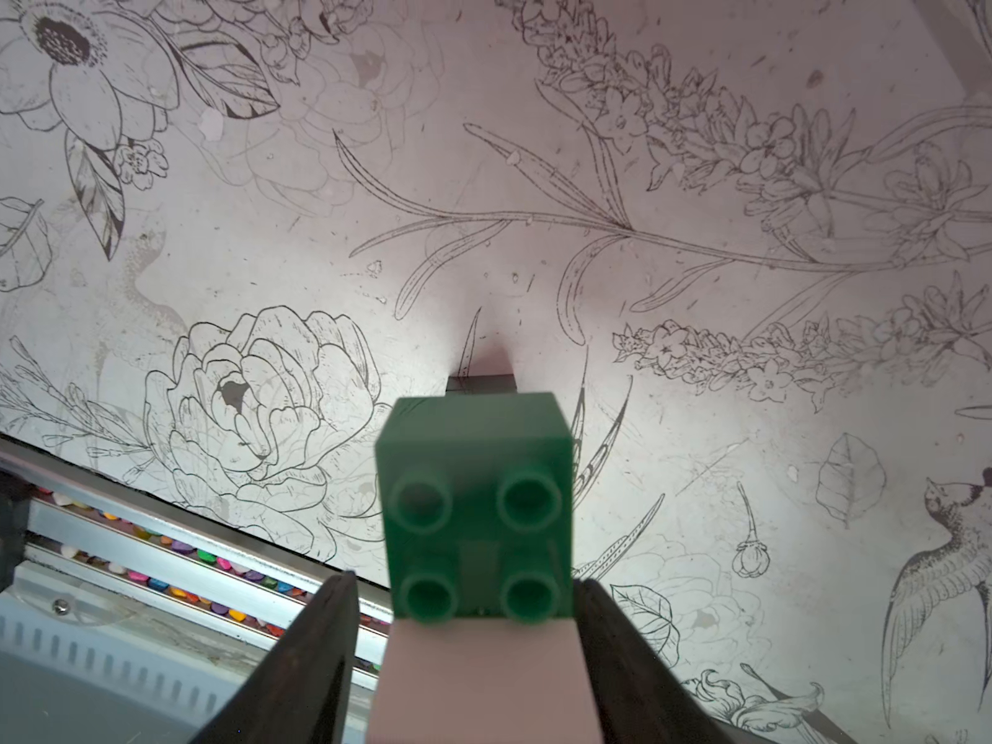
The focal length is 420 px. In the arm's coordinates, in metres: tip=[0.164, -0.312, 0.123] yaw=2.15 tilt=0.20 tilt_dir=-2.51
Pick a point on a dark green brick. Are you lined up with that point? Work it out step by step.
Dark green brick: at (473, 456)
Spot straight below the gripper: (468, 408)
Gap right in the picture ≈ 0.001 m
Gap up in the picture ≈ 0.045 m (as if seen from straight overhead; perspective puts the point's pixel below the landing spot)
Picture right, in the arm's axes = (cos(yaw), sin(yaw)) = (cos(2.15), sin(2.15)) = (-0.547, 0.837)
Picture up, in the arm's axes = (-sin(yaw), cos(yaw)) = (-0.837, -0.547)
Move = gap right * picture right + gap up * picture up = 0.001 * (-0.547, 0.837) + 0.045 * (-0.837, -0.547) = (-0.038, -0.024) m
Goal = tip + move = (0.164, -0.312) + (-0.038, -0.024) = (0.126, -0.336) m
Distance to move = sqrt((-0.038)^2 + (-0.024)^2) = 0.045 m
Lined up (within 0.02 m)? 0.045 >= 0.02, so no
